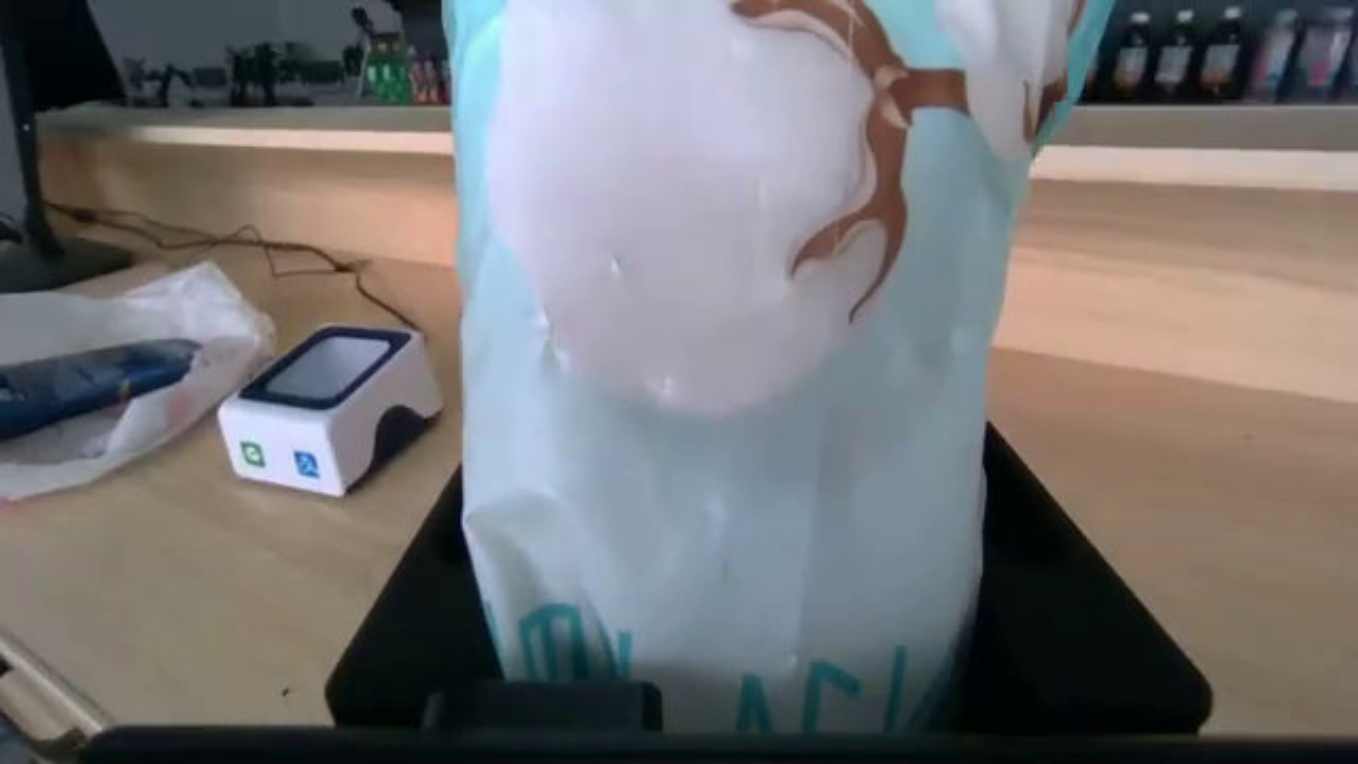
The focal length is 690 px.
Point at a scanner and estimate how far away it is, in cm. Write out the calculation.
Location: (329, 408)
Endpoints: (245, 479), (423, 342)
Size in the image = √((423 − 245)² + (479 − 342)²) = 225 px
True size ≈ 14.0 cm
Distance from the camera = focal length × true size / size in the image = 690 × 14.0 / 225 = 42.9 cm
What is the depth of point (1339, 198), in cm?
38.1
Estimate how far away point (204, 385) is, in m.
0.548
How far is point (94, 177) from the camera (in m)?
1.169
